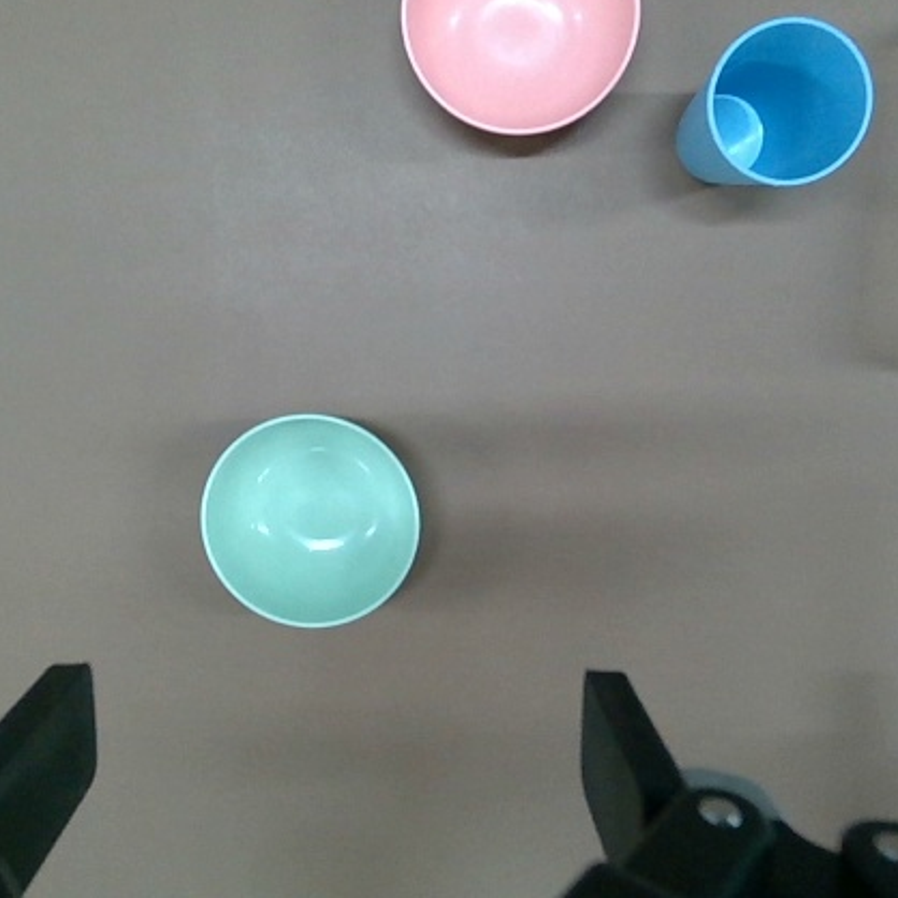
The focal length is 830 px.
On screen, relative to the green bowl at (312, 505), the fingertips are lower.
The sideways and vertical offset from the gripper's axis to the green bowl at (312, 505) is 4.5 centimetres to the left and 6.6 centimetres down.
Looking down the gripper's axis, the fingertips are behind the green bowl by 39.0 centimetres.
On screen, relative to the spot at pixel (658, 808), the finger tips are higher.
